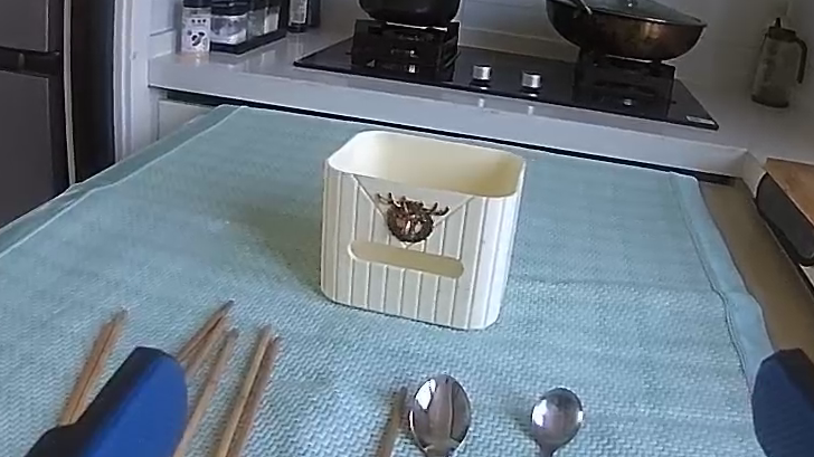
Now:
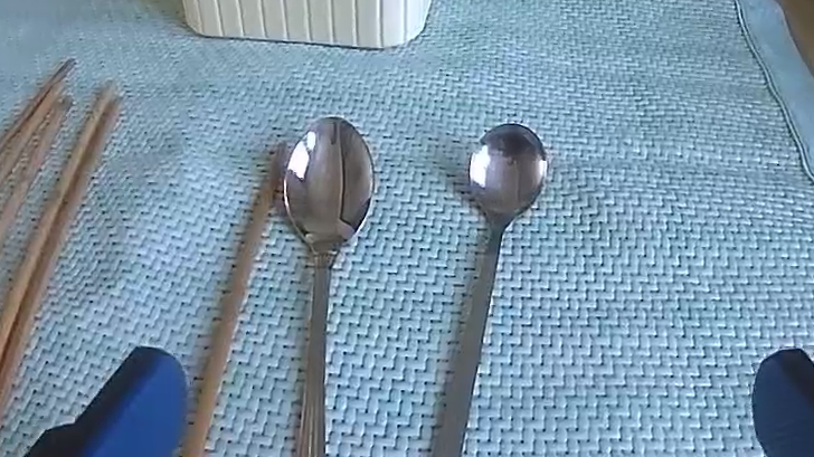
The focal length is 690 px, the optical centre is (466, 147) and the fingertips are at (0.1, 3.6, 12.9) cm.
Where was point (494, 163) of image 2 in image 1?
[549, 412]
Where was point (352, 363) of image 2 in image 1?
out of view
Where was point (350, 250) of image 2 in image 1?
out of view
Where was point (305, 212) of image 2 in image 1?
[427, 432]
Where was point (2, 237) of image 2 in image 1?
[199, 418]
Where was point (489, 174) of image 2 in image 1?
[545, 419]
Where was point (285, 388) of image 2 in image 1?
out of view
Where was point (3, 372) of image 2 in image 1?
out of view
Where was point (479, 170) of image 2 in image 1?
[538, 416]
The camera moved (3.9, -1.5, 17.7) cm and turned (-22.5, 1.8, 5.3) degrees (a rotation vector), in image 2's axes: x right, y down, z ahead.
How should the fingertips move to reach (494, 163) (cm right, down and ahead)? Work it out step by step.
In image 1: (549, 412)
Lens distortion: too large to triangulate
Depth by eye ≈ 31.3 cm
Right of the camera = (x − centre x) × depth ÷ focal length = (494 − 466) × 31.3 ÷ 690 = 1.3 cm
Down from the camera = (y − centre y) × depth ÷ focal length = (163 − 147) × 31.3 ÷ 690 = 0.7 cm
Offset = (right, down, depth) − fingertips = (1.3, 0.7, 31.3) − (0.1, 3.6, 12.9) = (1.2, -2.9, 18.4) cm
Between the fingers? no
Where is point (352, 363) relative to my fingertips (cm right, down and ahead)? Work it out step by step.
In image 1: out of view, so can't triangulate
Depth by eye ≈ 24.8 cm
Right of the camera ≈ -4.3 cm
Down from the camera ≈ 8.1 cm
Offset = (right, down, depth) − fingertips = (-4.3, 8.1, 24.8) − (0.1, 3.6, 12.9) = (-4.4, 4.5, 11.9) cm
Between the fingers? no
